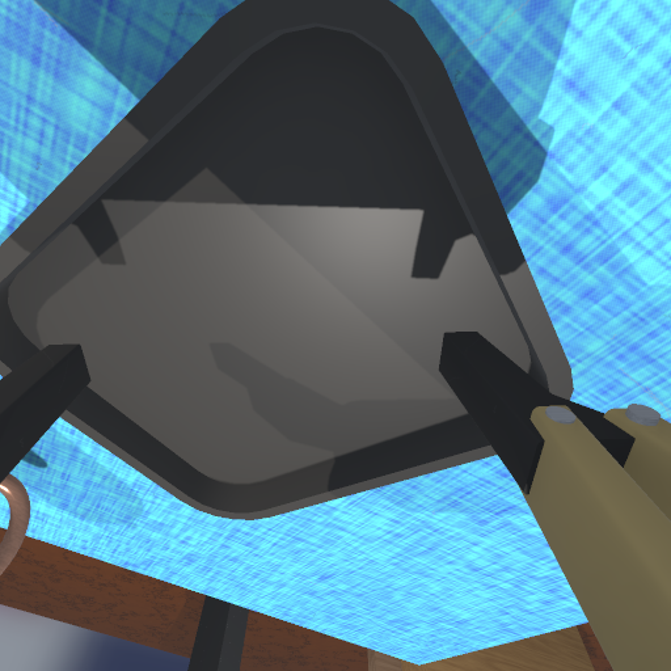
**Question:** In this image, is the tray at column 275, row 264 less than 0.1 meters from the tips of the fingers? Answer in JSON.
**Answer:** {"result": true}

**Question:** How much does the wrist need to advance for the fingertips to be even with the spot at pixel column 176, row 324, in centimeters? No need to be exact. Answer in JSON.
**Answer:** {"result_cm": 5}

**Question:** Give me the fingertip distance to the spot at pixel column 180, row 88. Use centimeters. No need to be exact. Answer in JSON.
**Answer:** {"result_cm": 7}

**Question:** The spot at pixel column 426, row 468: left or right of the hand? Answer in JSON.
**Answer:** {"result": "right"}

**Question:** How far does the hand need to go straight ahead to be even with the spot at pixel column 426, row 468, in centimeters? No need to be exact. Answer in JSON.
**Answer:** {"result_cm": 4}

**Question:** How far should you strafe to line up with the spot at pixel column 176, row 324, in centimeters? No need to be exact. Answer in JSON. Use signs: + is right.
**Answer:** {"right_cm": -4}

